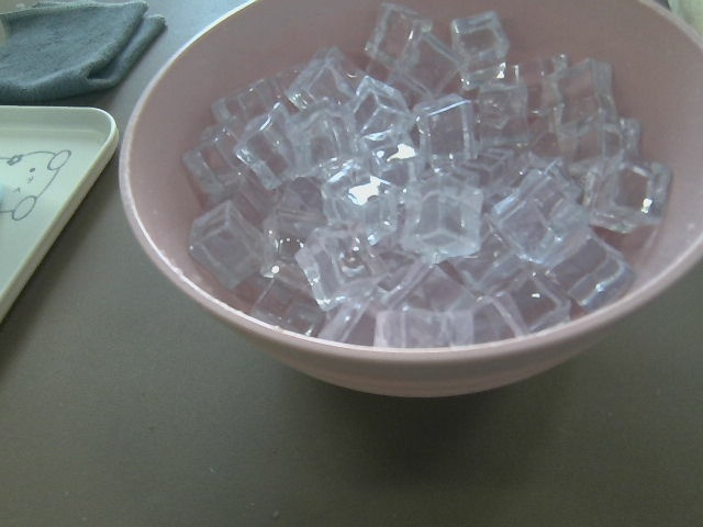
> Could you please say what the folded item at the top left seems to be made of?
Soft fabric
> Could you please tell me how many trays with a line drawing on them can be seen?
There is one tray with a line drawing on it.
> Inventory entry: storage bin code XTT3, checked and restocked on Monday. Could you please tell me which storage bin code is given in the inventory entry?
The storage bin code is XTT3.
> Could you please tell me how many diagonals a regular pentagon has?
A regular pentagon has five diagonals.
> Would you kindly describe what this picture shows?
A pink bowl full of clear cubes stands on a grey surface, with part of a pale tray and a folded grey cloth to its left.
> Estimate the distance from the camera to the pink bowl seen at x=361, y=368.
124 millimetres
